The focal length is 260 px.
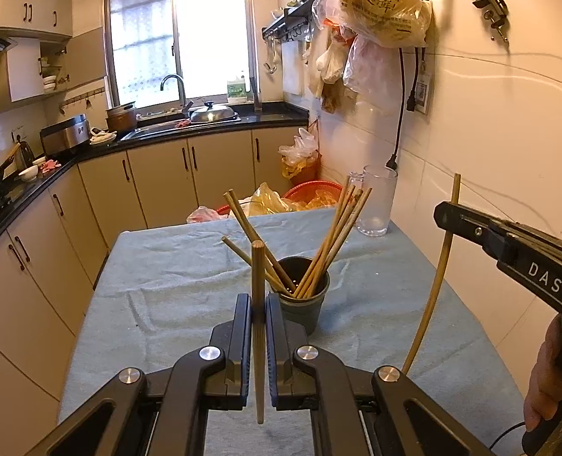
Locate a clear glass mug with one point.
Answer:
(377, 206)

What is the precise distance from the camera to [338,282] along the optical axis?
468mm

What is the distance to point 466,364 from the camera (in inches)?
11.66

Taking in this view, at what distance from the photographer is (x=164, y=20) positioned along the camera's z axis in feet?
4.519

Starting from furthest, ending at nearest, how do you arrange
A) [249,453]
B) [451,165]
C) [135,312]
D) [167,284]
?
[451,165]
[167,284]
[135,312]
[249,453]

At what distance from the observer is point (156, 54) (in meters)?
1.522

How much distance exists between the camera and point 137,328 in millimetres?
360

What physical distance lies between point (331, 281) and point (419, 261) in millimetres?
216

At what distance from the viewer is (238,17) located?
58.90 inches

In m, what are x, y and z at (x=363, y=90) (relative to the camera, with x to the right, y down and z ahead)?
(0.246, -0.399, 0.658)

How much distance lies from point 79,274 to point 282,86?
1.867 metres

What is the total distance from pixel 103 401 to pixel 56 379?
1298mm

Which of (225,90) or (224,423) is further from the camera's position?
(225,90)

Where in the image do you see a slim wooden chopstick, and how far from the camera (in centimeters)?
(258, 291), 10.9 centimeters

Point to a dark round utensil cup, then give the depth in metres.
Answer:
(303, 306), 0.318 metres

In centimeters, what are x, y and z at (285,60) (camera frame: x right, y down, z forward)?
(5.1, -112.3, 148.8)

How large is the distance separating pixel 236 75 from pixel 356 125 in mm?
1277

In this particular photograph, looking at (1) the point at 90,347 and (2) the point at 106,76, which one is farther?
(2) the point at 106,76

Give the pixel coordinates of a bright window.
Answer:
[180, 36]

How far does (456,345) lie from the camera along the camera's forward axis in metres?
0.329

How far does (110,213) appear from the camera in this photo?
4.666 feet
